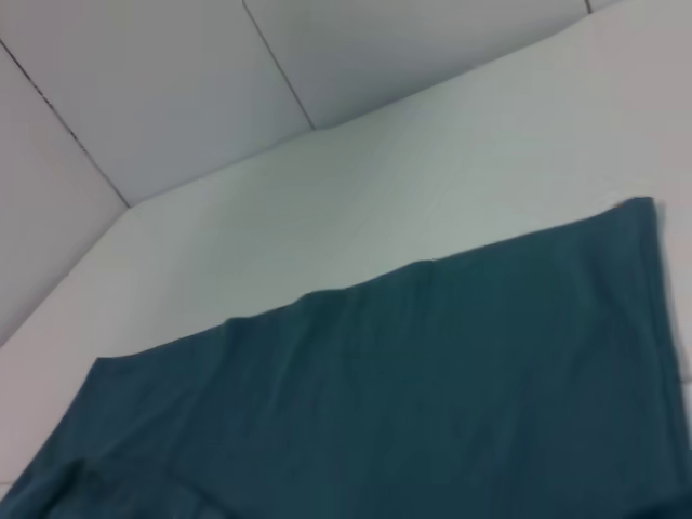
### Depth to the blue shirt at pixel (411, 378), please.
42.1 cm

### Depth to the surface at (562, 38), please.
77.9 cm

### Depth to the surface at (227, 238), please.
80.9 cm

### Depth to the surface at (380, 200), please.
67.5 cm

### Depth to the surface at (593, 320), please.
38.4 cm

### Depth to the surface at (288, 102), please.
93.4 cm

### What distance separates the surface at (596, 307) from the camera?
39.1 cm

